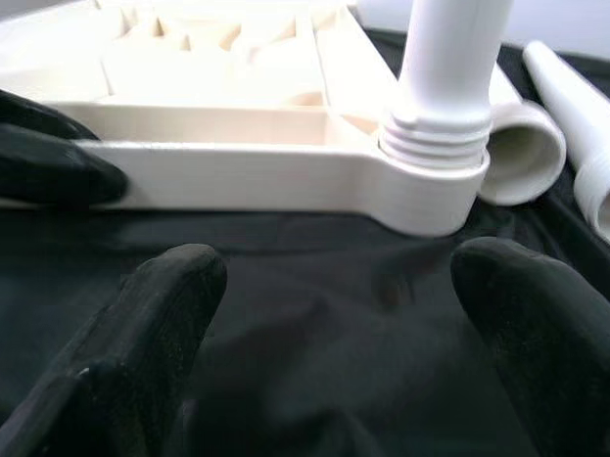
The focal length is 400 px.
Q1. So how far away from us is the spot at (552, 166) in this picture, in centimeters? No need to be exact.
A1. roughly 19 centimeters

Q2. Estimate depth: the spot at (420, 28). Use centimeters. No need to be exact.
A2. roughly 15 centimeters

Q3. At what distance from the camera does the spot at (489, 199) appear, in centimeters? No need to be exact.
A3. roughly 21 centimeters

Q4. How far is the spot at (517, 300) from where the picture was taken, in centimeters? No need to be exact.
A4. roughly 8 centimeters

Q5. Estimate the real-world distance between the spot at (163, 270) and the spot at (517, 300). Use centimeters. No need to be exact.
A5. roughly 7 centimeters

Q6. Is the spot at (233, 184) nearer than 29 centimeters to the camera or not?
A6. yes

